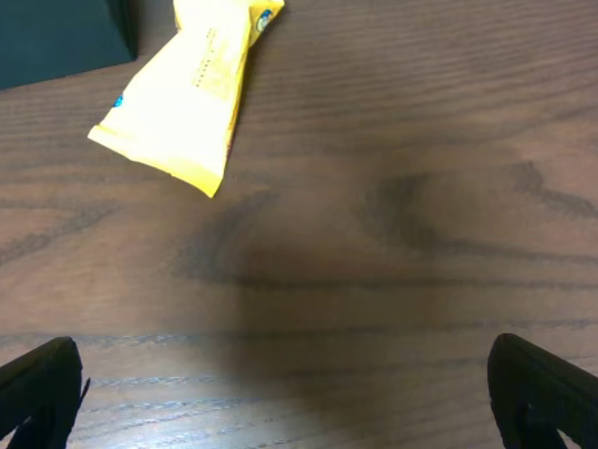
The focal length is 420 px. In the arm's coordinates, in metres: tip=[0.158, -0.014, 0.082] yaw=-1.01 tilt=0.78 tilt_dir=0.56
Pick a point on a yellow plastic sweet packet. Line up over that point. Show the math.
Yellow plastic sweet packet: at (169, 122)
Going straight down, the gripper lands at: (279, 369)
Gap right in the image ≈ -0.054 m
Gap up in the image ≈ 0.112 m
Image right, in the arm's axes = (cos(yaw), sin(yaw)) = (cos(-1.01), sin(-1.01)) = (0.532, -0.847)
Image up, in the arm's axes = (-sin(yaw), cos(yaw)) = (0.847, 0.532)
Move = gap right × image right + gap up × image up = -0.054 × (0.532, -0.847) + 0.112 × (0.847, 0.532) = (0.066, 0.105) m
Target = tip + move = (0.158, -0.014) + (0.066, 0.105) = (0.224, 0.091) m
Length of the move = √(0.066² + 0.105²) = 0.124 m
Lined up already (within 0.02 m)? 0.124 ≥ 0.02, so no
